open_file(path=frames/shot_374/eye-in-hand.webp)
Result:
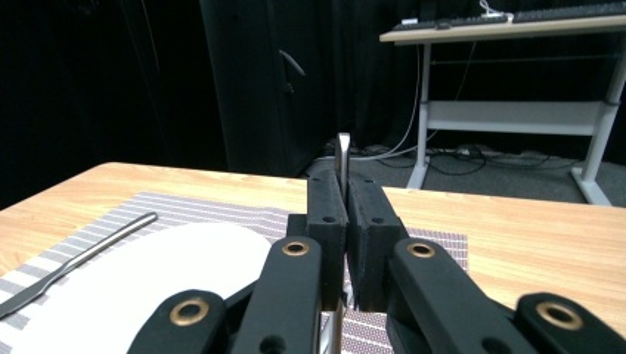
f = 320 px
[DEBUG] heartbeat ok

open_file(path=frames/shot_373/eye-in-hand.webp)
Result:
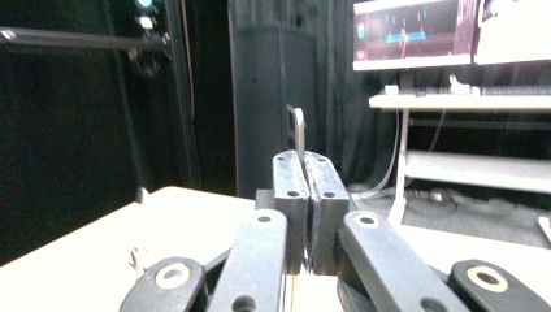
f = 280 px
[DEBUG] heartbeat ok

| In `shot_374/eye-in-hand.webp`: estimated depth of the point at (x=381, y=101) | 189.5 centimeters |
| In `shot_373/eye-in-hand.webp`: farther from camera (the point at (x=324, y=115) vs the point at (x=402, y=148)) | the point at (x=324, y=115) |
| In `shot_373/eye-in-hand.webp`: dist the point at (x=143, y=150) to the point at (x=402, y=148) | 141.6 centimeters |
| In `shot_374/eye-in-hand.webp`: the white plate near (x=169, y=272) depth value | 30.9 centimeters |
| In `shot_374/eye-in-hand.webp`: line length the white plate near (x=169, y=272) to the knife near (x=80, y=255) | 12.1 centimeters |
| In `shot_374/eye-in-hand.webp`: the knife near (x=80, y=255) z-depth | 34.8 centimeters |
